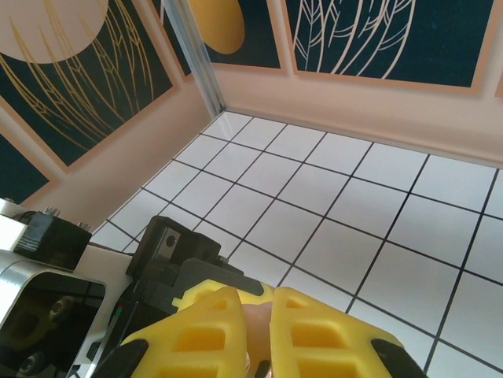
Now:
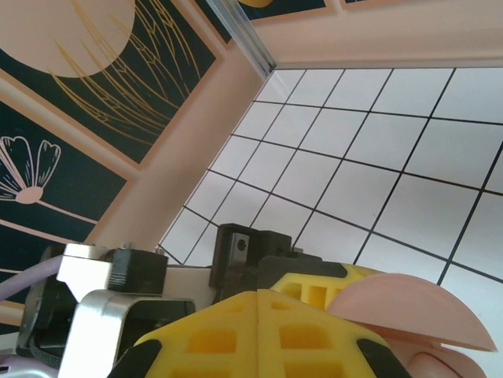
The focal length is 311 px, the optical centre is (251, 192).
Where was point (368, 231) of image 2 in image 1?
[290, 265]
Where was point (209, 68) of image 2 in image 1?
[164, 93]
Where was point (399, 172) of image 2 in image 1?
[322, 217]
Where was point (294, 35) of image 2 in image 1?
[248, 85]
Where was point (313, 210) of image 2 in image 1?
[242, 240]
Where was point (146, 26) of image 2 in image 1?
[112, 36]
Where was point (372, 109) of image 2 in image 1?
[306, 160]
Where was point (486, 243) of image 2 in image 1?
[385, 284]
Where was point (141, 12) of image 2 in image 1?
[111, 22]
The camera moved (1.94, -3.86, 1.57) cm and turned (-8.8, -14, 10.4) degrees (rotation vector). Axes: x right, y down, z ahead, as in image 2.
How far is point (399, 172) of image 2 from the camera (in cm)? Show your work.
Same point in image 1: (322, 217)
Lens distortion: small
Without the rotation = (322, 217) rotated by (8.8, 14, -10.4) degrees = (408, 147)
Shift in y = 147 - 172 = -25 px
Pixels from centre = 147 - 192 = -45 px
Depth = (focal length * move down - pixels from centre * move ahead) / shift = (311 * (-3.86) - (-45) * 1.57) / (-25) = (-1200.46 - (-70.65)) / (-25) = -1129.81 / (-25) = 45.2 cm
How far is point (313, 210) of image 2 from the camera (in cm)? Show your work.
Same point in image 1: (242, 240)
Lens distortion: small
Without the rotation = (242, 240) rotated by (8.8, 14, -10.4) degrees = (323, 186)
Shift in y = 186 - 210 = -24 px
Pixels from centre = 186 - 192 = -6 px
Depth = (focal length * move down - pixels from centre * move ahead) / shift = (311 * (-3.86) - (-6) * 1.57) / (-24) = (-1200.46 - (-9.42)) / (-24) = -1191.04 / (-24) = 49.6 cm
